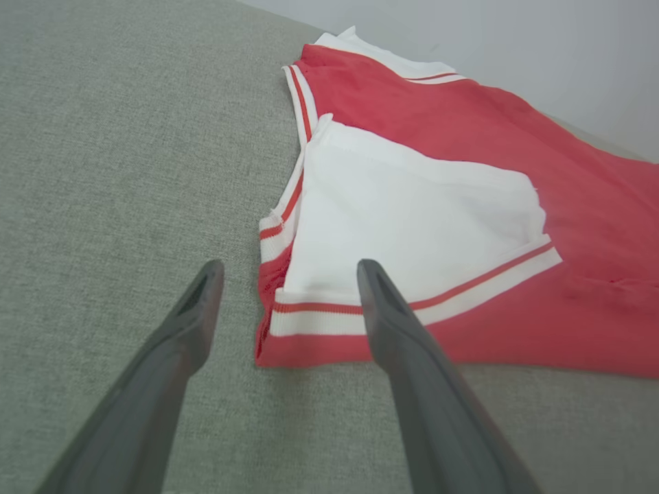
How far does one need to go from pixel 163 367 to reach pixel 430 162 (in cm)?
20.2

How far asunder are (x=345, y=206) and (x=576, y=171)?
259mm

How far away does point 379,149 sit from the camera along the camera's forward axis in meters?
0.21

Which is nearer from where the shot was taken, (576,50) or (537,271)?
(537,271)

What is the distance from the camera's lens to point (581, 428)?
168mm

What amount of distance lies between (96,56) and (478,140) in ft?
0.92

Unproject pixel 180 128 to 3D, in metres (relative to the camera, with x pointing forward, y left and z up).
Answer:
(0.176, 0.082, 0.065)

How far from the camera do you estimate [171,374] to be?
0.07m

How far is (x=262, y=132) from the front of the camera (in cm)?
19.7

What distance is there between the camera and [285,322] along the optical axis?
132 mm

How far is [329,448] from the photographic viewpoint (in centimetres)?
11.9

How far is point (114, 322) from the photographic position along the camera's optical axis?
0.376ft

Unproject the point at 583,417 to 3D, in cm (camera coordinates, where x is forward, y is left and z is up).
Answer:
(17.2, -12.6, -8.5)

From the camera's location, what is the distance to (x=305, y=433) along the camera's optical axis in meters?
0.12

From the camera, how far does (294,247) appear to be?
151 millimetres

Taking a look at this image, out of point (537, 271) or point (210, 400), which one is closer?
point (210, 400)

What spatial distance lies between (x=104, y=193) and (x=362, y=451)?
0.15 meters

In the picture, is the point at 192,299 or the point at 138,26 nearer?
the point at 192,299

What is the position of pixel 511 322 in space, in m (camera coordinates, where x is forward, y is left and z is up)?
(0.179, -0.092, -0.039)

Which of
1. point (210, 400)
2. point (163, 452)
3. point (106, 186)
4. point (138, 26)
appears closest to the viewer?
point (163, 452)

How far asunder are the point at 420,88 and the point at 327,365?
10.58 inches

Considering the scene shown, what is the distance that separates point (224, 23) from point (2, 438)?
12.73 inches

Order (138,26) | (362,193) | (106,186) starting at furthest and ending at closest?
(138,26) > (362,193) > (106,186)
